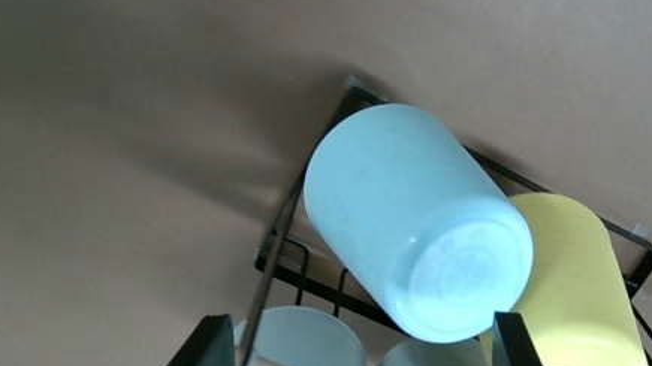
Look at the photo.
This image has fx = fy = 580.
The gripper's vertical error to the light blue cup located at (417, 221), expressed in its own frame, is 2 cm up.
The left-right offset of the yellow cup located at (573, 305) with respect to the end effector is 8 cm right.
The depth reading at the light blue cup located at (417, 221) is 20 cm.
